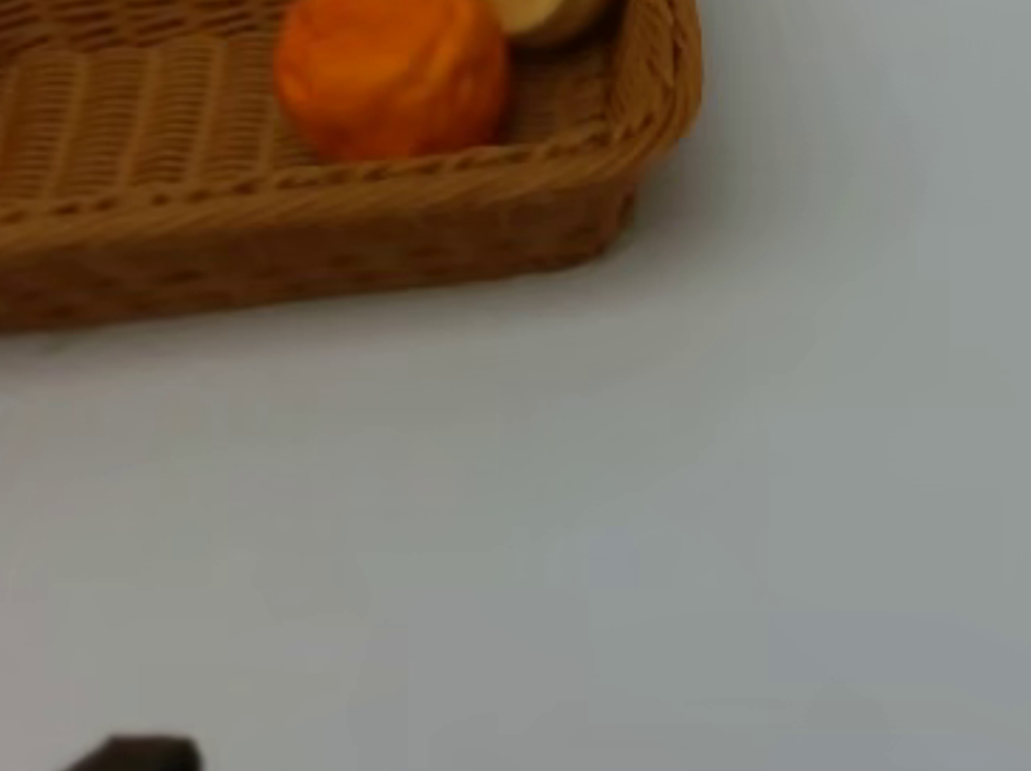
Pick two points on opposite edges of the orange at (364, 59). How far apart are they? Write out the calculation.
Actual span ~ 7.3 cm
Edge pixels: (274, 59), (508, 59)
Span in pixels = 508 - 274 = 234 px
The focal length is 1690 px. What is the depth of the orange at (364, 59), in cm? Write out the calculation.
Distance from the camera = focal length * actual span / span in pixels = 1690 * 7.3 / 234 = 52.7 cm
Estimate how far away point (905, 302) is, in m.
0.527
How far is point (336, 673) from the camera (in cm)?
44.5
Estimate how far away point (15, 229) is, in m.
0.478
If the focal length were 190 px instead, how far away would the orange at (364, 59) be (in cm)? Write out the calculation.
Distance from the camera = focal length * actual span / span in pixels = 190 * 7.3 / 234 = 5.9 cm
